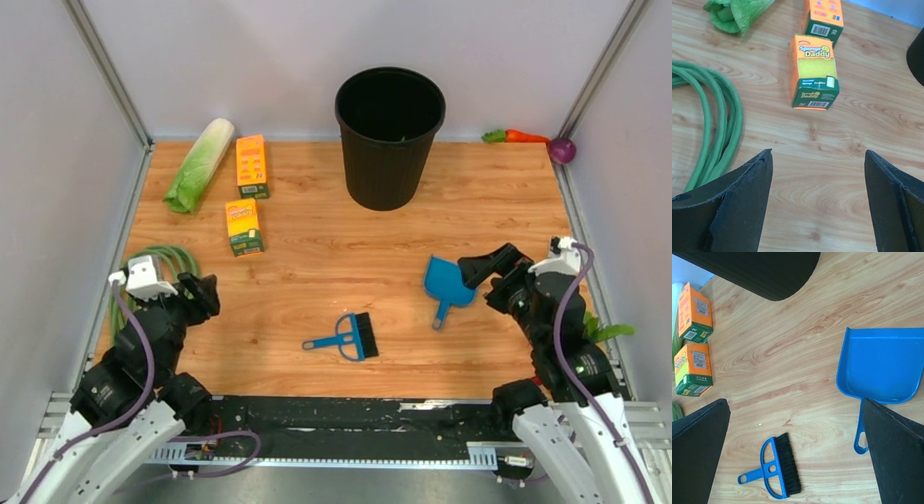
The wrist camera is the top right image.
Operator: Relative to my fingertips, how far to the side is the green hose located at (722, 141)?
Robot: 13.8 cm to the left.
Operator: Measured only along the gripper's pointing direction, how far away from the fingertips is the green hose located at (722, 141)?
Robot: 10.5 cm.
